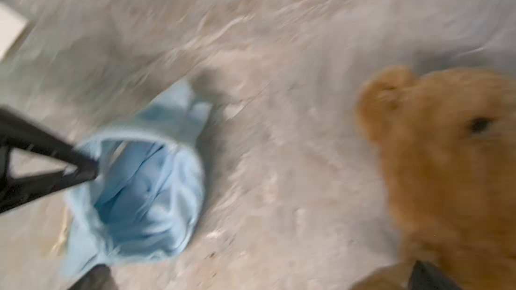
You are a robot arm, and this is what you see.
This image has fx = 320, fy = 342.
Which side of centre would the garment at (136,208) appear on in a copy of this photo wrongly mirrored left-to-right twice, left or right? Format: JSON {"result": "left"}
From the wrist camera's view, if the gripper slides left, is it moving toward or away from the teddy bear at (495,181)? Format: JSON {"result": "away from"}
Measuring the teddy bear at (495,181)'s sideways offset from the gripper along the camera's right-to-left axis, is it positive or negative? Format: JSON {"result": "negative"}
